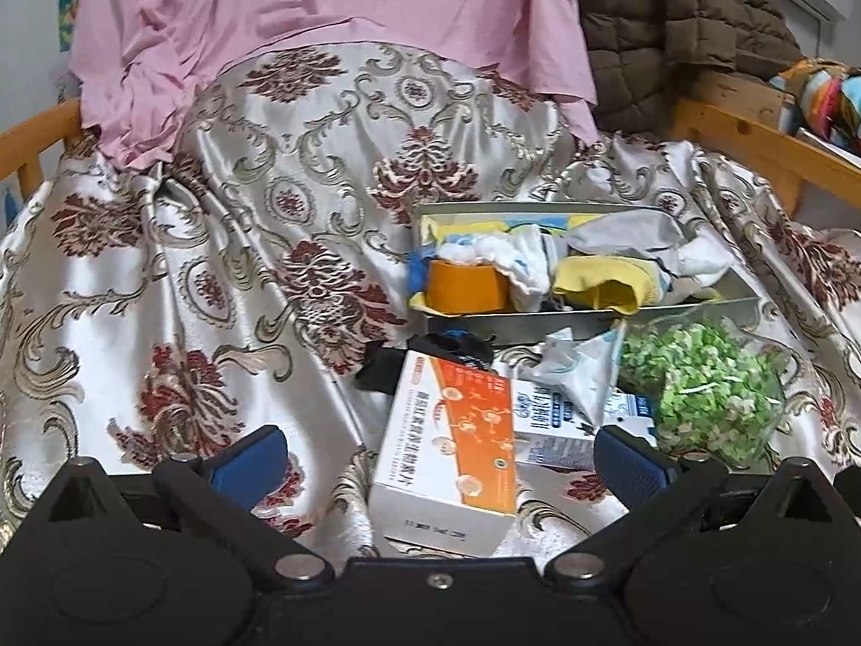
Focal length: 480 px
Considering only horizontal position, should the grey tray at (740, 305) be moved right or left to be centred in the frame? left
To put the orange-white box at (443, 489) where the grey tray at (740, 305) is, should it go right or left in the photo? right
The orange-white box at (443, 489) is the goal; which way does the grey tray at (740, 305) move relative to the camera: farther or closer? closer
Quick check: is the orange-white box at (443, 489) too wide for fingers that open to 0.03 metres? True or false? True.
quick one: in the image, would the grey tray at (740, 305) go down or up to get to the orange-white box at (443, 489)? down
